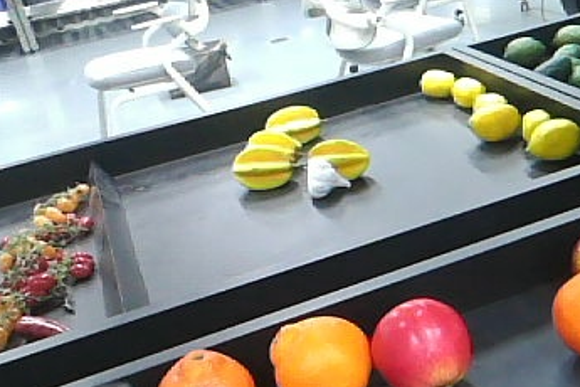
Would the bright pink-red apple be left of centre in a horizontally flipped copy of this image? yes
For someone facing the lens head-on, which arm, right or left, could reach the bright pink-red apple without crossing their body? left
